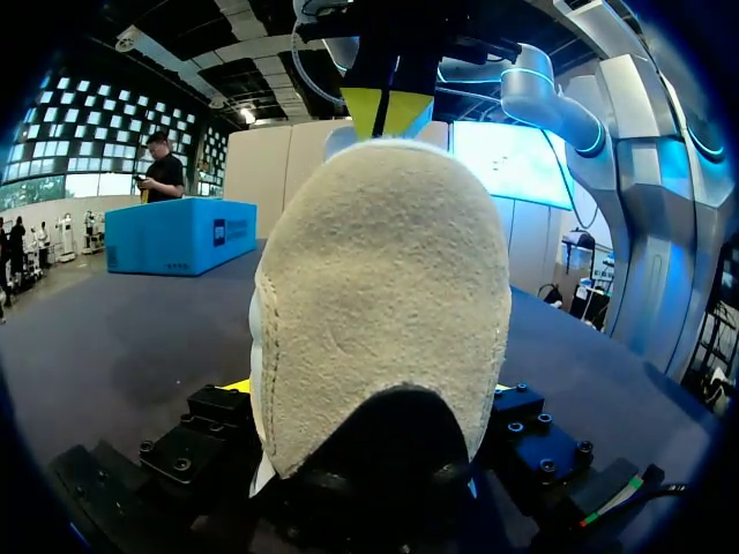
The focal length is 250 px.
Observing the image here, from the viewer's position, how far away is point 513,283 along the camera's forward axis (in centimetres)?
229.6

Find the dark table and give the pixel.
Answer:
[116, 334]

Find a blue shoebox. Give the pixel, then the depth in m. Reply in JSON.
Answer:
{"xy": [179, 238], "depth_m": 0.333}

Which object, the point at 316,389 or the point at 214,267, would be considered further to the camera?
the point at 214,267

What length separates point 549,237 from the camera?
2178 mm

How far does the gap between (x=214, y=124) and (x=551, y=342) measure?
6.478 meters

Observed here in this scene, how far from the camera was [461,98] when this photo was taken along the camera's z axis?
342.6 cm

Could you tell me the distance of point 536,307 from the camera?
339 mm

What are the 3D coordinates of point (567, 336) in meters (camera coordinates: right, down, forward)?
(0.260, 0.070, 0.233)

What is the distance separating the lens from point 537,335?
0.239 meters

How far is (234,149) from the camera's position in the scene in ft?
7.143

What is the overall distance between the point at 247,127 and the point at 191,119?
4.948 feet

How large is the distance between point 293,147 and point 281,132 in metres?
0.263

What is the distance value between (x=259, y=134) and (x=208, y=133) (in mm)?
3542

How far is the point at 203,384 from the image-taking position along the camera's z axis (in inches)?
4.95

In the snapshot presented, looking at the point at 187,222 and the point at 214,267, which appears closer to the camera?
the point at 187,222

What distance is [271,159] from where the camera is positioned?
2.205m

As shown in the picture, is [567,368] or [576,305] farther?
[576,305]

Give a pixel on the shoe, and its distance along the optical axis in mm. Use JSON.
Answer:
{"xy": [381, 311], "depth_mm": 49}

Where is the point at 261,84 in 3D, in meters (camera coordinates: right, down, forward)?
(-2.171, -4.062, 3.415)
